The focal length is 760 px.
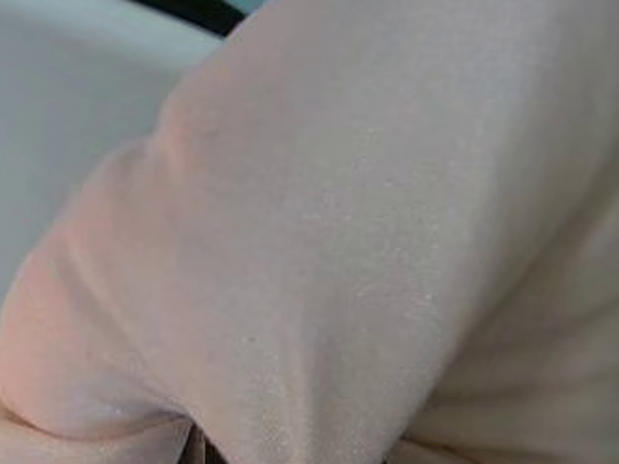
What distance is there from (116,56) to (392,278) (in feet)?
0.769

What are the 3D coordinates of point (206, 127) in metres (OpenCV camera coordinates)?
(-0.015, -0.015, 0.107)

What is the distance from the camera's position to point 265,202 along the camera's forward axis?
92 mm

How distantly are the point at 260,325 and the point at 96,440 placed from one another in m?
0.046

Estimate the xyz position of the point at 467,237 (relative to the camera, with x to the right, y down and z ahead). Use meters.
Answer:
(0.017, 0.001, 0.085)

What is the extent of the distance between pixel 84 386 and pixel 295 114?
0.167 ft

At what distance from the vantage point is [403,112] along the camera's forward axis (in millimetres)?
94

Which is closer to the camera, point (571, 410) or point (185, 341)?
point (185, 341)

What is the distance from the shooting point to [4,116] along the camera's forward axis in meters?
0.309

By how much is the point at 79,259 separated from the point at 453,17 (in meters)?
0.065

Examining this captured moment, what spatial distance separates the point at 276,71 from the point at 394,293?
0.039 m

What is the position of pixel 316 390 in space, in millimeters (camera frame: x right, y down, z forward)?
(1, 16, 76)

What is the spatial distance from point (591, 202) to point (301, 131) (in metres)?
0.041

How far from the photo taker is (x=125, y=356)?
0.334ft

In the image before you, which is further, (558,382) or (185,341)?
(558,382)

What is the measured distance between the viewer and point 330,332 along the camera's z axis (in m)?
0.079

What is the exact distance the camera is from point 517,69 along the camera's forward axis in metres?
0.096

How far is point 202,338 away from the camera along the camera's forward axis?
86mm

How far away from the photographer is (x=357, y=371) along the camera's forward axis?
7.8 centimetres

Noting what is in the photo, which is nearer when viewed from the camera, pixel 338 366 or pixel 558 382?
pixel 338 366

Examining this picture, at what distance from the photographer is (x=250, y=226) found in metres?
0.091
